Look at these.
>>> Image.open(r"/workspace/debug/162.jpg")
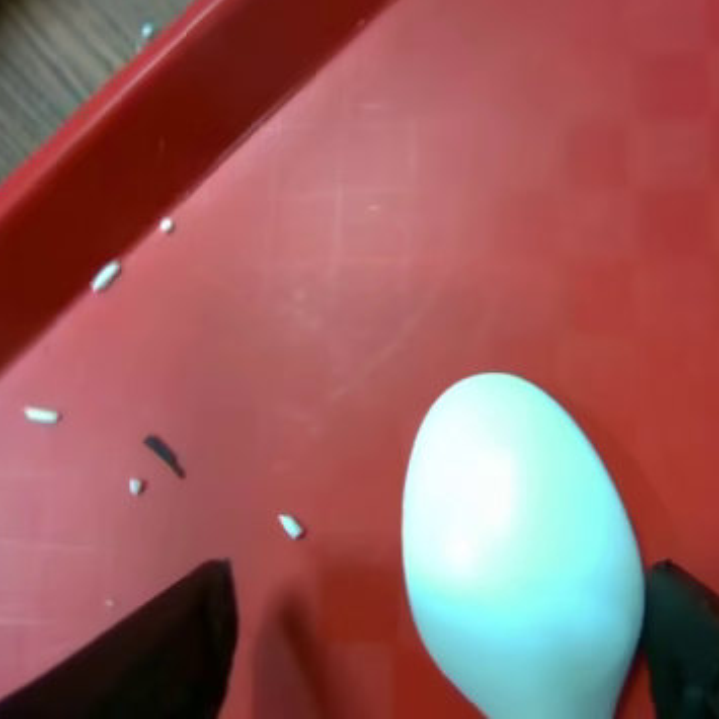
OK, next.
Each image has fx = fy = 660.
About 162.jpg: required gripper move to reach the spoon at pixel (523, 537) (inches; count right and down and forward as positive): 0.5, -0.3, 0.1
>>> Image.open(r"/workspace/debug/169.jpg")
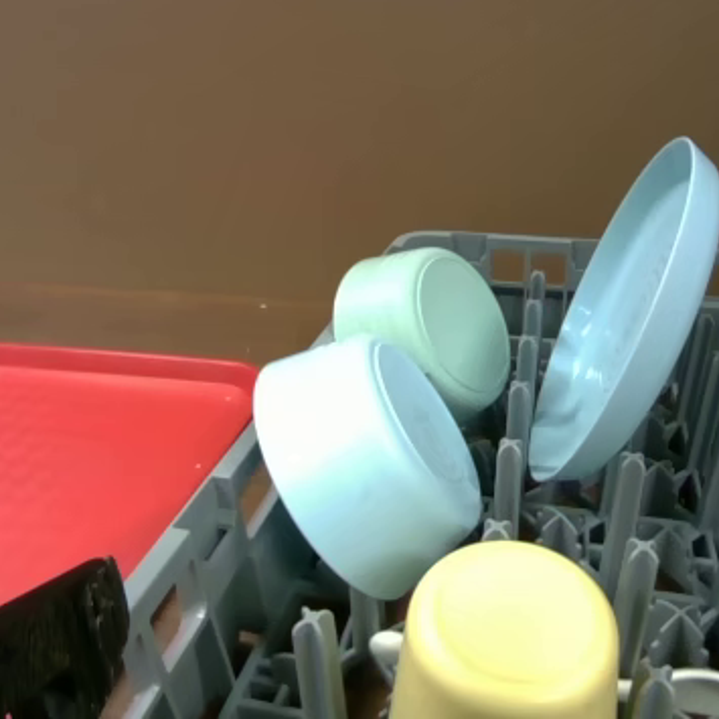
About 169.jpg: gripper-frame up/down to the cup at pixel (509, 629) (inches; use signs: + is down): 2.5
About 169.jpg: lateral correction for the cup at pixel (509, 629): right
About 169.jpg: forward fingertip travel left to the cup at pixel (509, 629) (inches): 2.1
